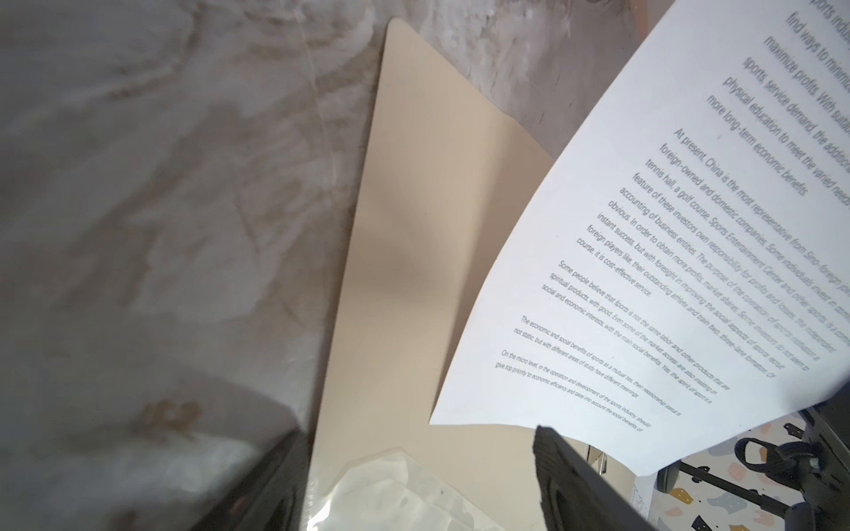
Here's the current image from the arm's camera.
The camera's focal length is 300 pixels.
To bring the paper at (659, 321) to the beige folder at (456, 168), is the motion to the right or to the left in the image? left
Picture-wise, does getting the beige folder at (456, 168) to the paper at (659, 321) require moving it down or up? down
